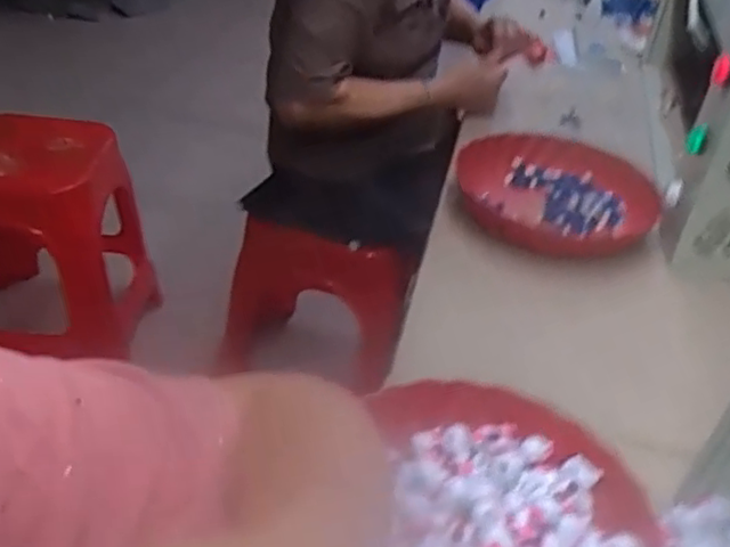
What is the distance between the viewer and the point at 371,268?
1.27 meters

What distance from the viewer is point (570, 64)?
1381 millimetres

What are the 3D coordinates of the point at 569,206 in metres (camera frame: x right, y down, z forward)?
(0.253, -0.083, 0.941)

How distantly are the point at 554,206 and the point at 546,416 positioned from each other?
41.3 cm

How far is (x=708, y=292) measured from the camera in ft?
2.93

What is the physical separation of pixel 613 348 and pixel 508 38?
492 mm

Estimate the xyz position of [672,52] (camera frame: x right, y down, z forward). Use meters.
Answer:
(0.511, -0.368, 1.275)

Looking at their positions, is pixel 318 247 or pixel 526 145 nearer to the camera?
pixel 526 145

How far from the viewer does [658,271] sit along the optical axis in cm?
88.7

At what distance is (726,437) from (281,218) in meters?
0.87

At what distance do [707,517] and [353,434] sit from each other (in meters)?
0.27

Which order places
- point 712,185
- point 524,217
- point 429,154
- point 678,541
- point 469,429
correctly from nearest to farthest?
point 678,541, point 469,429, point 712,185, point 524,217, point 429,154

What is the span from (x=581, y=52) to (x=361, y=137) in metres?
0.49

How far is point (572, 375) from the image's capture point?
994 mm

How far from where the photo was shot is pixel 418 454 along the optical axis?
2.032 feet

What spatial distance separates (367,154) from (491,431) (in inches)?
28.43

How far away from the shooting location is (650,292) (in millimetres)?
906

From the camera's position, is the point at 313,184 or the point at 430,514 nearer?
the point at 430,514

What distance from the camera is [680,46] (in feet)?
4.11

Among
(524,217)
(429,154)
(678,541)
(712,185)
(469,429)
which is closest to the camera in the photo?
(678,541)

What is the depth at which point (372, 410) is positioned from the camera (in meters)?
0.62

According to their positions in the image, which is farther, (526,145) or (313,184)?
(313,184)

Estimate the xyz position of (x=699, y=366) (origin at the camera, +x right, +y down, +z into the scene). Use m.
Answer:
(0.412, 0.115, 0.944)
